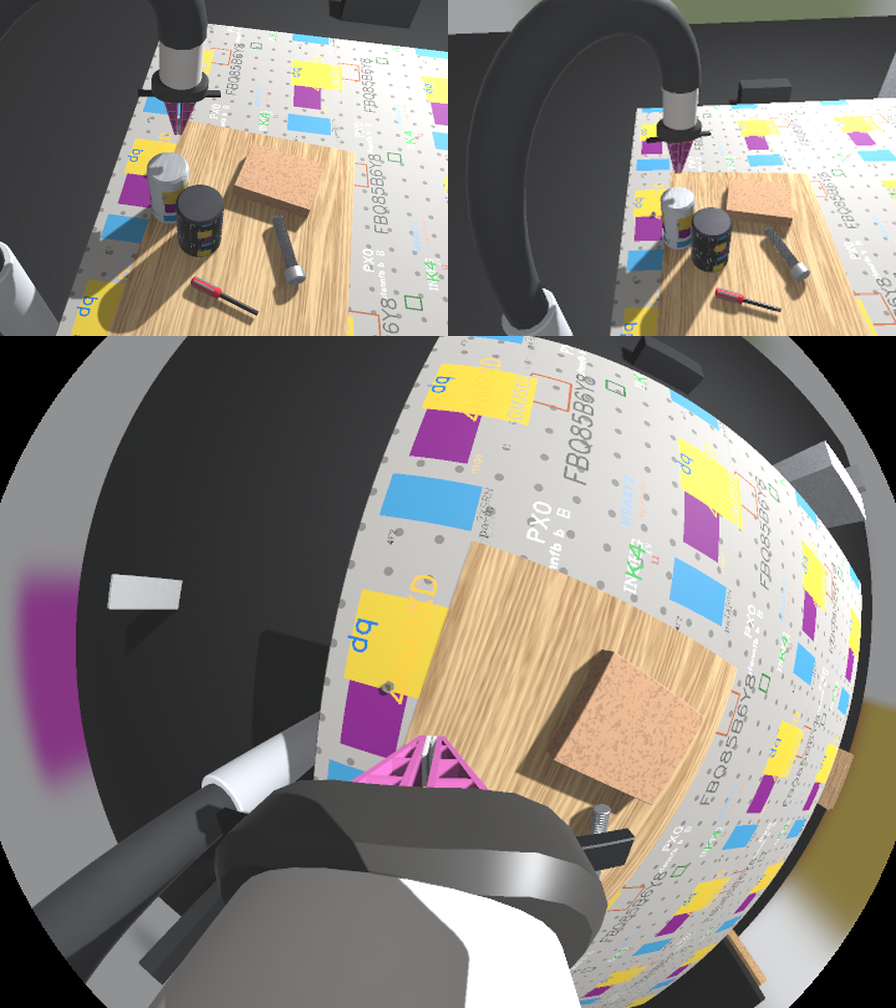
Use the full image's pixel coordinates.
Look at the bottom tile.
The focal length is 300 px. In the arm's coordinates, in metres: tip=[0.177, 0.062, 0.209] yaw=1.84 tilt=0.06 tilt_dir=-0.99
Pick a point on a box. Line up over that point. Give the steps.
Box: pixel (625, 729)
Spot straight below the gripper: (449, 697)
Gap right in the image: about 0.164 m
Gap up in the image: about -0.020 m
Image right, in the arm's axes = (cos(yaw), sin(yaw)) = (cos(1.84), sin(1.84)) = (-0.266, 0.964)
Image up, in the arm's axes = (-sin(yaw), cos(yaw)) = (-0.964, -0.266)
Move = gap right * image right + gap up * image up = 0.164 * (-0.266, 0.964) + (-0.020) * (-0.964, -0.266) = (-0.024, 0.163) m
Goal = tip + move = (0.177, 0.062) + (-0.024, 0.163) = (0.153, 0.225) m
Length of the move = sqrt((-0.024)^2 + 0.163^2) = 0.165 m
Lined up before moving (within 0.02 m)? 0.165 >= 0.02, so no
